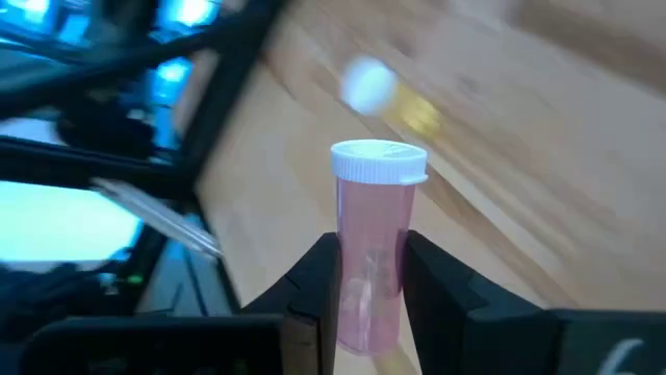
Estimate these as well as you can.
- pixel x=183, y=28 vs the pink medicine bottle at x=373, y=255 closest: pink medicine bottle at x=373, y=255
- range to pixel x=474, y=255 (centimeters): 18.5
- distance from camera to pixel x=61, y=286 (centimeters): 45.4
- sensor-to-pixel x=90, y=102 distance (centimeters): 31.5
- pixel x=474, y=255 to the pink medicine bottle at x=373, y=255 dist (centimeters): 11.2
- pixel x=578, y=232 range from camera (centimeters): 15.4
